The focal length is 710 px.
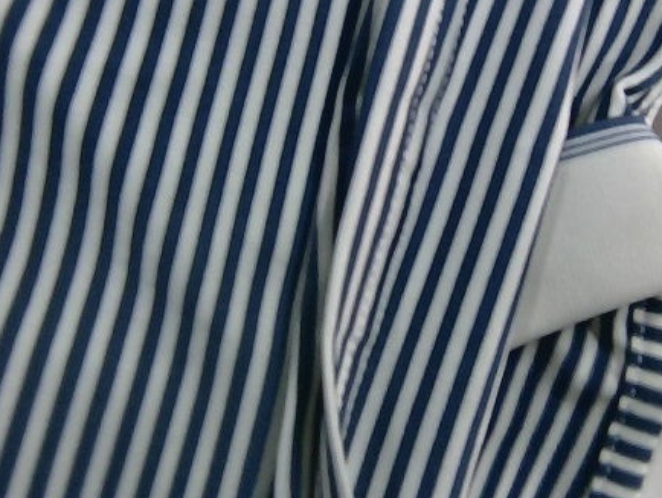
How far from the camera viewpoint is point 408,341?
0.145 metres

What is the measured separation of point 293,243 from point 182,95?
0.036m

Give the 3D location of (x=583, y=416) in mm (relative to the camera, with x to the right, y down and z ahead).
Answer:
(55, 37, 154)

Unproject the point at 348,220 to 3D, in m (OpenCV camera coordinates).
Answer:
(0.003, -0.006, 0.138)

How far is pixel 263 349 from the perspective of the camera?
14.2 cm

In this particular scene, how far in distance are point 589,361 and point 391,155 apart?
64 millimetres

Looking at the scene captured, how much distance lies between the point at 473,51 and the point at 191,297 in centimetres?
7.6

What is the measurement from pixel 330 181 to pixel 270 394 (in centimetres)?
4.4

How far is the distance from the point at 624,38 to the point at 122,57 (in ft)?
0.348

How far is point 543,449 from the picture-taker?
0.155 metres

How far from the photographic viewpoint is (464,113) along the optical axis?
0.144 meters

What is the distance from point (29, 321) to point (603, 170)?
11.8 cm

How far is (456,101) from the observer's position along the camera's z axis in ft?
0.473

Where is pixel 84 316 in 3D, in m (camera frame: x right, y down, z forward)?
(-0.047, 0.013, 0.139)

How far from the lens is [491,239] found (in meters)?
0.143

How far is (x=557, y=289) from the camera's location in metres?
0.147

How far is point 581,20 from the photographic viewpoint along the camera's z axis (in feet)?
0.474

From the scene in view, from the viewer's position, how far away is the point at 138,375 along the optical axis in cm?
14.1
